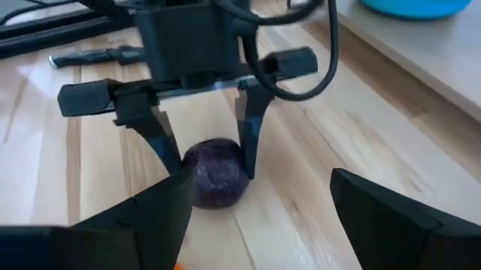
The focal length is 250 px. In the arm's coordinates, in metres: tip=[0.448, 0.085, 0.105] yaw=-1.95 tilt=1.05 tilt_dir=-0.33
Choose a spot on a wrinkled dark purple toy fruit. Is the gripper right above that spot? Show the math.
Wrinkled dark purple toy fruit: pixel (214, 157)
Where the gripper would land: (265, 247)
Gap right in the picture: about -0.036 m
Gap up in the picture: about 0.052 m
Picture right, in the arm's axes = (cos(yaw), sin(yaw)) = (cos(-1.95), sin(-1.95)) = (-0.370, -0.929)
Picture up, in the arm's axes = (-sin(yaw), cos(yaw)) = (0.929, -0.370)
Move = gap right * picture right + gap up * picture up = -0.036 * (-0.370, -0.929) + 0.052 * (0.929, -0.370) = (0.062, 0.014) m
New position = tip + move = (0.448, 0.085) + (0.062, 0.014) = (0.510, 0.099) m
Length of the move = sqrt(0.062^2 + 0.014^2) = 0.064 m
Lined up (within 0.02 m)? 0.064 >= 0.02, so no
